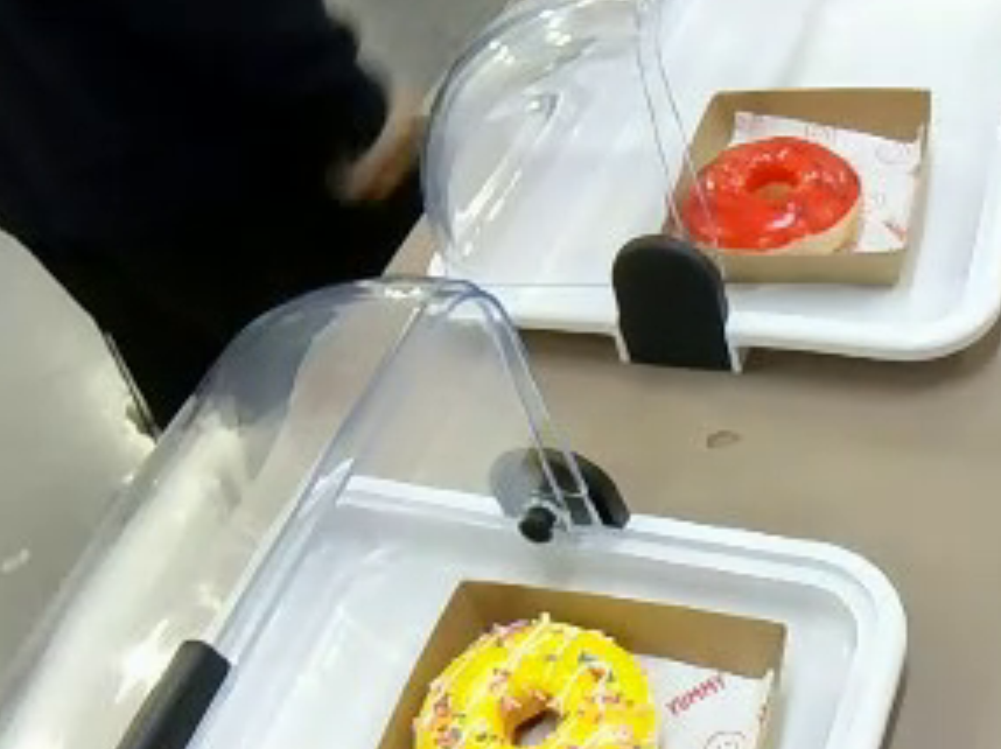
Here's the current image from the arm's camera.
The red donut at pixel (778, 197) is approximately 8.6 centimetres in width.
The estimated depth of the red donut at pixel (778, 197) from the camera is 64.9 centimetres.
